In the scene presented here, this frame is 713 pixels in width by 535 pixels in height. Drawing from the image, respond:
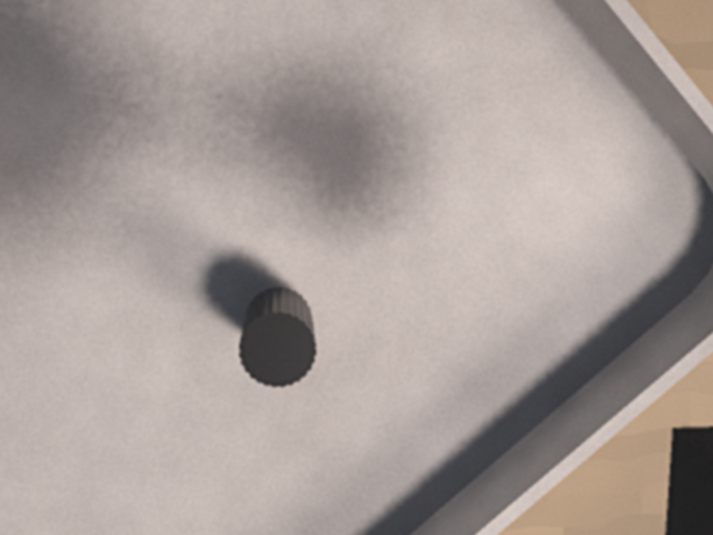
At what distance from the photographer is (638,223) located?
202 mm

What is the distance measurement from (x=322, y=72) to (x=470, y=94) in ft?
0.124

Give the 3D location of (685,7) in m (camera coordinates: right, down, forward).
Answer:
(0.083, -0.066, 0.197)

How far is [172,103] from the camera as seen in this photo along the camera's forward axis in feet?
0.611

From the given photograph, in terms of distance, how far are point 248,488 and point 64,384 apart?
0.056m

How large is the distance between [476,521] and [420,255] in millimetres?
68

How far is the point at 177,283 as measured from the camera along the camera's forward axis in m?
0.194

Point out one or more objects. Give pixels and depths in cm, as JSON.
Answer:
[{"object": "tray", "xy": [219, 159], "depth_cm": 19.0}, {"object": "cap", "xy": [278, 337], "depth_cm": 16.9}]

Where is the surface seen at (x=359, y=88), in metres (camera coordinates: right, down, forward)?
(0.001, -0.045, 0.190)

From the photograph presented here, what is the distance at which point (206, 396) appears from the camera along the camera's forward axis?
0.655 feet

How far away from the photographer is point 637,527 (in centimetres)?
22.0

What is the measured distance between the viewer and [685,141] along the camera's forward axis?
0.194 meters

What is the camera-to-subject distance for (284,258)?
0.195m

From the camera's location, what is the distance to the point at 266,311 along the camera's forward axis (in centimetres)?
17.1

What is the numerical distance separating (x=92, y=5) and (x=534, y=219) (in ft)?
0.403
